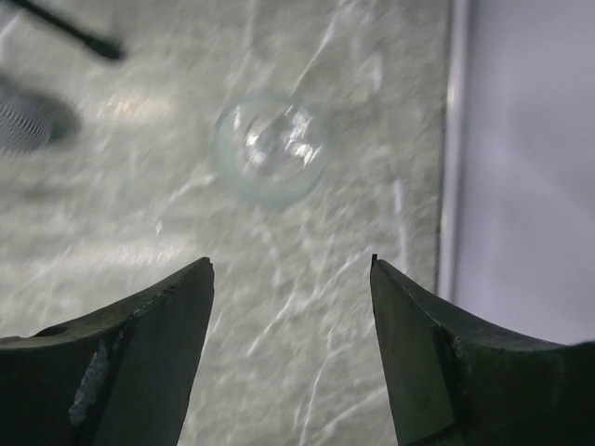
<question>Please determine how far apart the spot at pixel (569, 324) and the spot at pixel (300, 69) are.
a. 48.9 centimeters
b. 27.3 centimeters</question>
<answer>b</answer>
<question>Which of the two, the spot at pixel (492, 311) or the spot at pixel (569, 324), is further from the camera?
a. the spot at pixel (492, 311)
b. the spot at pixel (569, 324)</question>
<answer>a</answer>
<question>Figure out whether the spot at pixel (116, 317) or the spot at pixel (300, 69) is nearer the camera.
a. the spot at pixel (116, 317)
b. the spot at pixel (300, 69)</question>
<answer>a</answer>
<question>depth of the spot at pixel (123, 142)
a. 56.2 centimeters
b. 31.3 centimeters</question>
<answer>b</answer>
